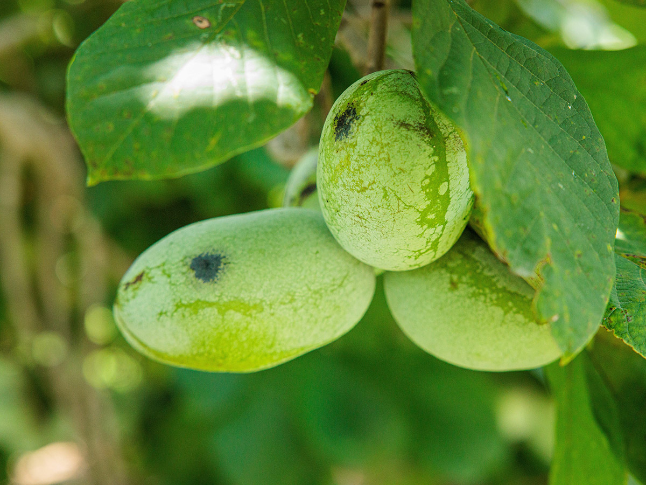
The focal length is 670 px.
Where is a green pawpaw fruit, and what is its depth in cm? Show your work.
Position in the image: (242, 291)
Edges: (114, 311), (372, 272)
Apparent span = √((372 − 114)² + (311 − 272)²) = 261 px
True span ≈ 9.5 cm
Depth = focal length × true span ÷ apparent span = 670 × 9.5 ÷ 261 = 24.4 cm
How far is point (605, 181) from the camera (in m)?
0.19
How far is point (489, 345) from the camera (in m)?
0.25
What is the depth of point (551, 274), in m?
0.17
